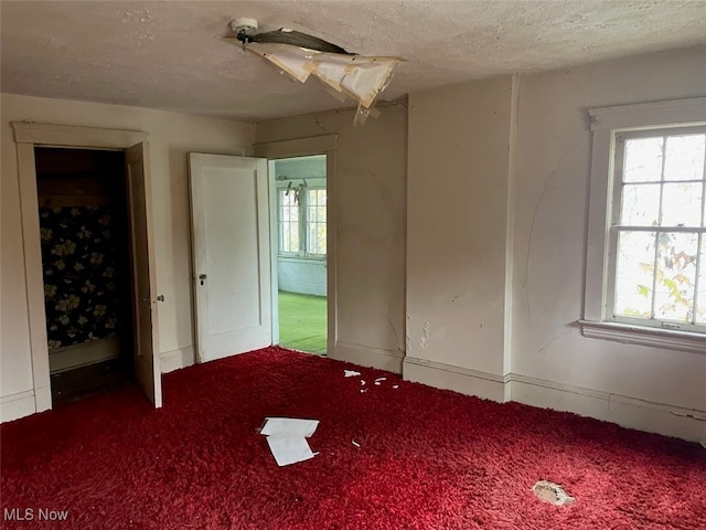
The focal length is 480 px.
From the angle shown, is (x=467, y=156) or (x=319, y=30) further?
(x=467, y=156)

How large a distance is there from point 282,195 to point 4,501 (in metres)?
7.18

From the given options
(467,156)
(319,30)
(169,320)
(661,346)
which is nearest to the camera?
(319,30)

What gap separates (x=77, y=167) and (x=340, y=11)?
3699 mm

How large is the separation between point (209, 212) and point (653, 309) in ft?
12.5

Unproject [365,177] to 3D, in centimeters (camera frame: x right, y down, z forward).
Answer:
(12, -80, 440)

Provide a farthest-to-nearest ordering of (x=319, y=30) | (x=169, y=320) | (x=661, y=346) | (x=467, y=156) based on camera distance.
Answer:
(x=169, y=320), (x=467, y=156), (x=661, y=346), (x=319, y=30)

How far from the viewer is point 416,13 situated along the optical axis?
87.2 inches

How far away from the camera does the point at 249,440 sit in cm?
315

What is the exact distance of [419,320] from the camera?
4.03m

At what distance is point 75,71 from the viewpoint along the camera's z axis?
306cm

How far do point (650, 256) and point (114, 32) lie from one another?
336 cm

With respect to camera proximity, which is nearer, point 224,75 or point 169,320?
point 224,75

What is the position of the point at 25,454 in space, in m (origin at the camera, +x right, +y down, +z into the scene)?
(-2.03, 1.17, 3.00)

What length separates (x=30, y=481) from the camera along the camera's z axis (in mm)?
2686

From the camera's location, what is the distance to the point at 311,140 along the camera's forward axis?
4711 mm

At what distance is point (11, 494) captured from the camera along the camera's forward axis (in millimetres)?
2578

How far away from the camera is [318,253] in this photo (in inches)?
345

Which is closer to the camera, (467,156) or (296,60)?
(296,60)

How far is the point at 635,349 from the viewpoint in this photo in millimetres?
3129

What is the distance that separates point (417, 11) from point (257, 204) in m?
3.23

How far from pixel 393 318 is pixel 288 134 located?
2.15m

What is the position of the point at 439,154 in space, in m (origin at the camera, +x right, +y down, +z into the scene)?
(0.68, -0.87, 3.78)
